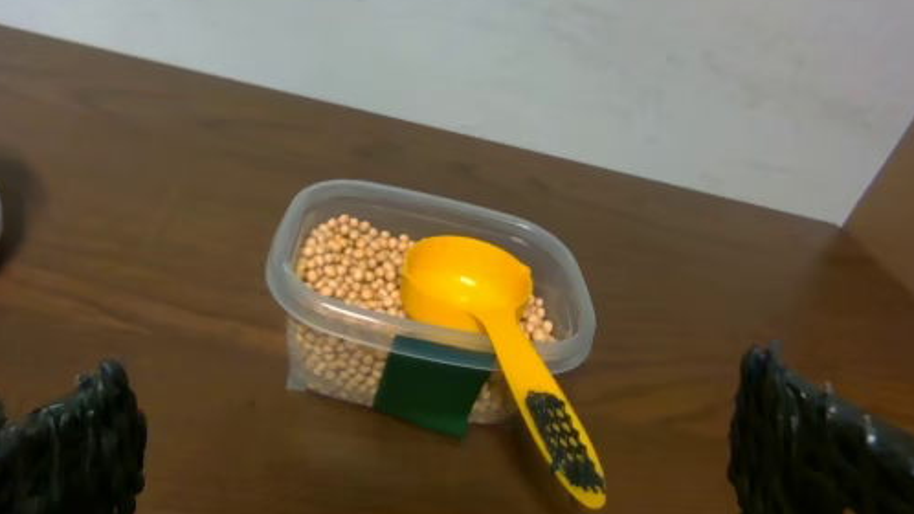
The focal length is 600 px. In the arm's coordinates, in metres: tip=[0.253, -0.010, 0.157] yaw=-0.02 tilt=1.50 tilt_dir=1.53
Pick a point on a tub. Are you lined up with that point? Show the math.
Tub: at (347, 267)
Where the gripper would land if lowered straight down: below the image
Offset right in the image ≈ -0.018 m
Offset up in the image ≈ 0.192 m
Image right, in the arm's axes = (cos(yaw), sin(yaw)) = (cos(-0.02), sin(-0.02)) = (1.000, -0.020)
Image up, in the arm's axes = (-sin(yaw), cos(yaw)) = (0.020, 1.000)
Move = offset right × image right + offset up × image up = -0.018 × (1.000, -0.020) + 0.192 × (0.020, 1.000) = (-0.014, 0.192) m
Goal = tip + move = (0.253, -0.010) + (-0.014, 0.192) = (0.239, 0.182) m
Distance to move = √((-0.014)² + 0.192²) = 0.193 m
Lined up (within 0.02 m)? 0.193 ≥ 0.02, so no
